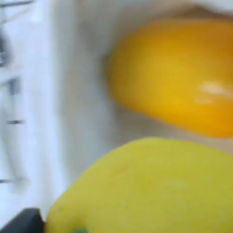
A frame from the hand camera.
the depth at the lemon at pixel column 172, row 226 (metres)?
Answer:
0.10
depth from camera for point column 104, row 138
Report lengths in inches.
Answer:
11
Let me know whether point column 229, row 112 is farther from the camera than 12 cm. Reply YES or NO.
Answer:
YES.
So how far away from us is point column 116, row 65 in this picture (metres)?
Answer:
0.27
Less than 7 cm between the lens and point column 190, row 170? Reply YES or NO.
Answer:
NO.
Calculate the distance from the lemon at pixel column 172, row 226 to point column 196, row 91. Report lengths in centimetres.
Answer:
15
